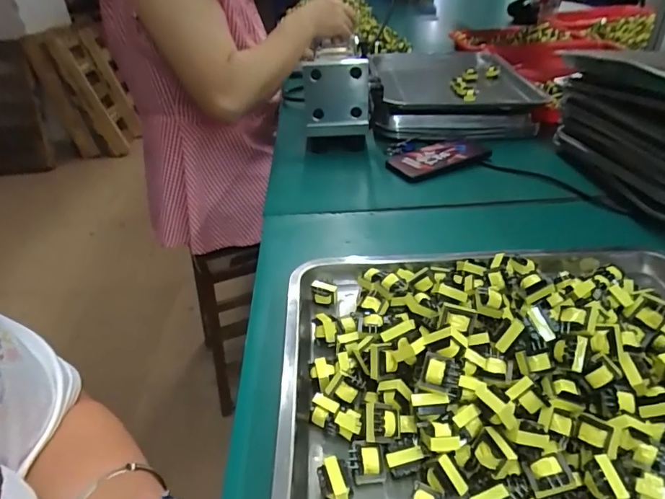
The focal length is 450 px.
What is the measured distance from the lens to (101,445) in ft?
1.01

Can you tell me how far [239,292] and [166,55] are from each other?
0.89 metres

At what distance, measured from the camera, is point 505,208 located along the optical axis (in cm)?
59.0

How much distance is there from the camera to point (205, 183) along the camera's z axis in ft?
3.01

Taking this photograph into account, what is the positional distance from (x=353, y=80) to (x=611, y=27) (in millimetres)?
974

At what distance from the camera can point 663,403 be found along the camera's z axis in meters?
0.30

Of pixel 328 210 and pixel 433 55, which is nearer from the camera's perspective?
pixel 328 210

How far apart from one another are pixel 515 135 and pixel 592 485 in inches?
25.06

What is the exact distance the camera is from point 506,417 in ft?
0.91

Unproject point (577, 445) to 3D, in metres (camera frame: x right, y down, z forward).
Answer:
(0.156, 0.125, 0.285)

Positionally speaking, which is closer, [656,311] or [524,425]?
[524,425]

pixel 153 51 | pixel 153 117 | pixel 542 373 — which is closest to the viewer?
pixel 542 373

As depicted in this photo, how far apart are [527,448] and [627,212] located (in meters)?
0.41

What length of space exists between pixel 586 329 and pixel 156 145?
81.9 cm

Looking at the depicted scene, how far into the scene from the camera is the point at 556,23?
4.506 feet

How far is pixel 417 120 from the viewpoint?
0.80 m

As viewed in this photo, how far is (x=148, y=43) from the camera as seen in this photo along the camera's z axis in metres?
0.75

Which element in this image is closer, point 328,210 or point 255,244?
point 328,210

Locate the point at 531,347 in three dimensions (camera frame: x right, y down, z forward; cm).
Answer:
(14.0, 6.9, 31.3)

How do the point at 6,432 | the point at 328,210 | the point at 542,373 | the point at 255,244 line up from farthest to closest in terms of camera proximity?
the point at 255,244
the point at 328,210
the point at 542,373
the point at 6,432

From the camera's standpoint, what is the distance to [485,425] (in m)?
0.29

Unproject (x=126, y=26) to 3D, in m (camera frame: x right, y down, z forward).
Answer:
(-0.354, -0.384, 0.769)

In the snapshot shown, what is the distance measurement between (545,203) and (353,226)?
0.26 meters
